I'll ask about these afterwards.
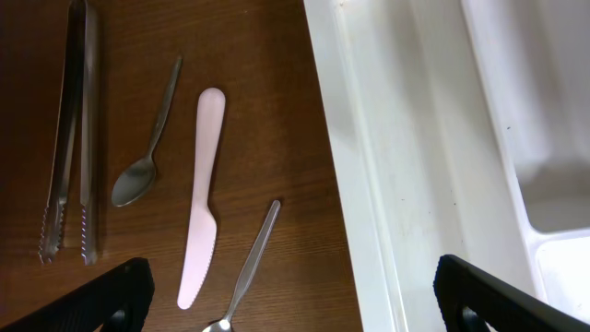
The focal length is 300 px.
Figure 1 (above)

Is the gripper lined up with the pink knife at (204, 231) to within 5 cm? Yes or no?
No
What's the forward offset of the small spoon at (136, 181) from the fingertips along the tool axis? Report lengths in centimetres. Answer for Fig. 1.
15.0
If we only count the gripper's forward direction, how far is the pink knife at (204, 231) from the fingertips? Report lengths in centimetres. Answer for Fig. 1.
11.9
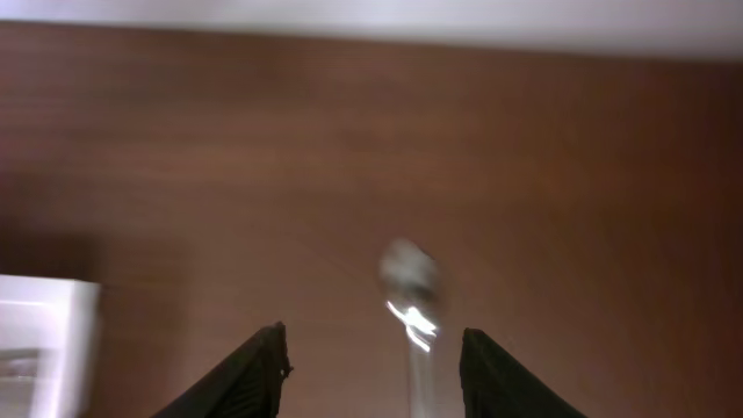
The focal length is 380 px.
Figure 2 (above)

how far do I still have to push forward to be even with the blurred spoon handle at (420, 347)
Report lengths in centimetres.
15.9
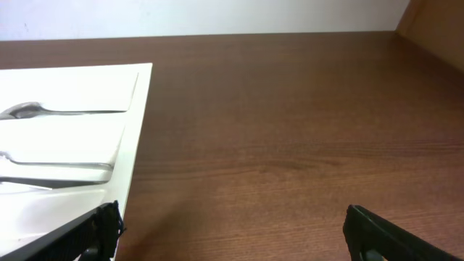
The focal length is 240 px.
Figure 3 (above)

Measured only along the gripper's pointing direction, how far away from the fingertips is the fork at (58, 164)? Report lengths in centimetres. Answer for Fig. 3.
16.3
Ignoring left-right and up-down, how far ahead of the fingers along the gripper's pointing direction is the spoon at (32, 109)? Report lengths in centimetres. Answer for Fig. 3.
25.3
